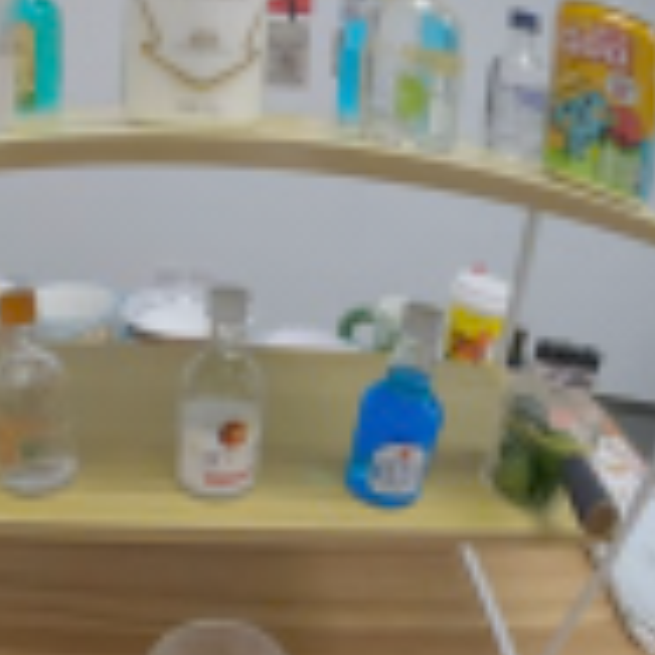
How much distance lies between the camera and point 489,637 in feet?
1.379

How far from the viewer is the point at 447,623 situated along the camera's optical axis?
42.9 centimetres

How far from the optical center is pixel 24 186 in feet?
6.075

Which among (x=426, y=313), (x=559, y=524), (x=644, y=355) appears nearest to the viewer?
(x=426, y=313)

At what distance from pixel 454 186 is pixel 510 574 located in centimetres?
39.2

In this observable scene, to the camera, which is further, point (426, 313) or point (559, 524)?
point (559, 524)

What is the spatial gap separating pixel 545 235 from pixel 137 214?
1.489 metres

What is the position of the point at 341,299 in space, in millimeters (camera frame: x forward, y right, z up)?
(2234, 54, 105)

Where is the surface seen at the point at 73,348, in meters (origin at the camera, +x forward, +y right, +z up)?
(0.409, -0.176, -0.010)

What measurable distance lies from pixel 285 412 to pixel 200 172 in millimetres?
1736

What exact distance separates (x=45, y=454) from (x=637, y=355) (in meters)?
2.805

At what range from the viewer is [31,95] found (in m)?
0.288

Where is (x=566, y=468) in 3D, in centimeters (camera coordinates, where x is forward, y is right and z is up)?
(28.9, 12.3, -6.3)

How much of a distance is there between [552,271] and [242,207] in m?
1.212

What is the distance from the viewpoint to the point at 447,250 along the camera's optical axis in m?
2.230

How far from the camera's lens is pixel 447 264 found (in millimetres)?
2253

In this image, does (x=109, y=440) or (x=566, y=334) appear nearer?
(x=109, y=440)

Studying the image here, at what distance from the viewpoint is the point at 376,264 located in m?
2.204

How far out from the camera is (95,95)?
179.1cm

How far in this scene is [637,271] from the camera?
2.410 m

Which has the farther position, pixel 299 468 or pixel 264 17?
pixel 299 468

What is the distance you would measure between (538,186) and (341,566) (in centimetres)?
35.4

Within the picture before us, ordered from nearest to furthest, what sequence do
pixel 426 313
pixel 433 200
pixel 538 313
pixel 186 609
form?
pixel 426 313 < pixel 186 609 < pixel 433 200 < pixel 538 313
